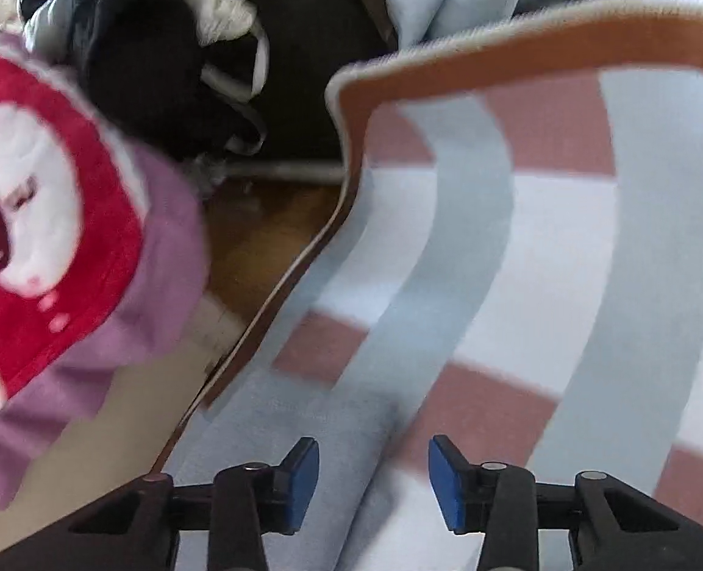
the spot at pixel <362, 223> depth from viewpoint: 357 millimetres
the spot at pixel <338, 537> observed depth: 206 millimetres
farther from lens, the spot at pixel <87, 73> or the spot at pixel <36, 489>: the spot at pixel <36, 489>
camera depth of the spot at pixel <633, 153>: 174 millimetres
